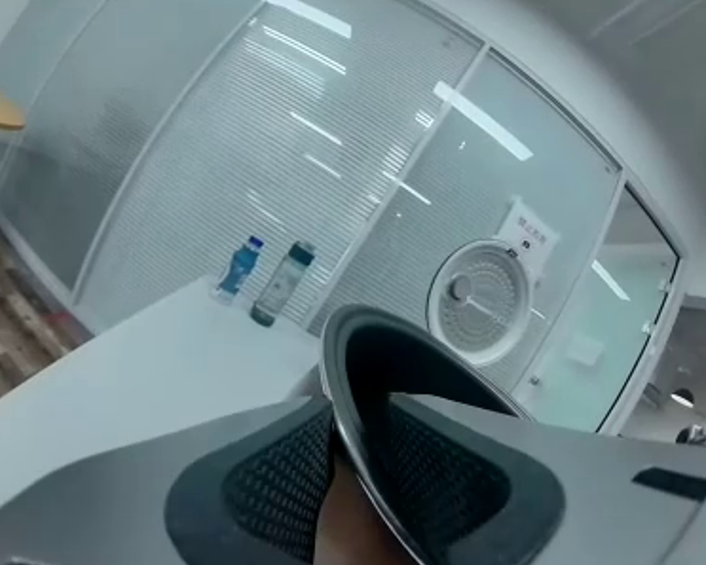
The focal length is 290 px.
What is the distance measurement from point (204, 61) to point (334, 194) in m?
0.96

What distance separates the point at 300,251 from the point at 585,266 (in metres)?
1.51

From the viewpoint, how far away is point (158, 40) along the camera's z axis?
1.05 metres

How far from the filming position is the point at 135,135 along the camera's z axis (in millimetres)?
1108

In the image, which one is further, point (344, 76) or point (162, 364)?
point (344, 76)

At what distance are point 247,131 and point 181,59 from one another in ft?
1.93

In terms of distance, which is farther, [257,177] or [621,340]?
[621,340]

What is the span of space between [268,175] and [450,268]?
0.96m

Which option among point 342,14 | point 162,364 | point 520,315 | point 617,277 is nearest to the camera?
point 162,364

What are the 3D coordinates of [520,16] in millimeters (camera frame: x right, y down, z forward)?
(996, -1553, 1131)

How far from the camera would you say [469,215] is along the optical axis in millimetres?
1253

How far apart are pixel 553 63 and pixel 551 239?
1063 mm

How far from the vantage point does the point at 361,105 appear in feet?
3.82

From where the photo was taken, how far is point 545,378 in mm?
1491

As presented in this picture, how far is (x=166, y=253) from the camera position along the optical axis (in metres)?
1.19

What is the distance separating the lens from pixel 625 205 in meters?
1.36

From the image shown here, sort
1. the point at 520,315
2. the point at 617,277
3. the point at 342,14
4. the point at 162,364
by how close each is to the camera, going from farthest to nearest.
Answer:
the point at 617,277
the point at 342,14
the point at 520,315
the point at 162,364

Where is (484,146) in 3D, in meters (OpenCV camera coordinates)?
(0.639, -0.648, 1.219)

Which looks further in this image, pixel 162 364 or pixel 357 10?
pixel 357 10

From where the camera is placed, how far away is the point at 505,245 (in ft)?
1.81

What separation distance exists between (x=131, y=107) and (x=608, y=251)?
2.77 metres

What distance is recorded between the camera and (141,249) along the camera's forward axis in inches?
46.60

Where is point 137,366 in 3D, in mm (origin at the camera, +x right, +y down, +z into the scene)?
(-300, 123, 347)
